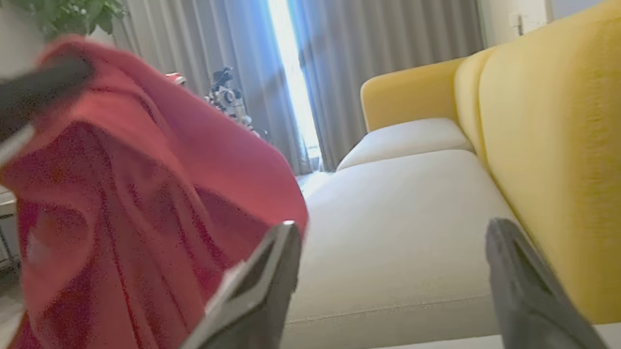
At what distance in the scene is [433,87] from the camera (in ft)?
9.06

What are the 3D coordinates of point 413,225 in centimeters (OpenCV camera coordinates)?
(18.7, 9.4, 82.6)

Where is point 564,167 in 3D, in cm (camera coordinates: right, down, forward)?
(31.2, -1.0, 53.1)

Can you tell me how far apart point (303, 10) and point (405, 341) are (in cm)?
353.8

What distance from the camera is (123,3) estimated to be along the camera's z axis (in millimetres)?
3507

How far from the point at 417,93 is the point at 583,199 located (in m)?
2.40

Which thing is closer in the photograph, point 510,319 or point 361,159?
point 510,319

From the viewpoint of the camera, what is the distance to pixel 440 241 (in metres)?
0.73

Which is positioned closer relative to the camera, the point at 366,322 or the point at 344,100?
the point at 366,322

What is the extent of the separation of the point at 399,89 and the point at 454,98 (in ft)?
1.22

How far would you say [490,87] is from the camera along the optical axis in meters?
1.21

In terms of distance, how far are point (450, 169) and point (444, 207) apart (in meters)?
0.38

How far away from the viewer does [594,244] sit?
19.71 inches

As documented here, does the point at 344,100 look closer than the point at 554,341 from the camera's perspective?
No

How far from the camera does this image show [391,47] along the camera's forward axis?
3660 millimetres

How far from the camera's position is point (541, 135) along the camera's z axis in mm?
624

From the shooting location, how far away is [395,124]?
292.8cm
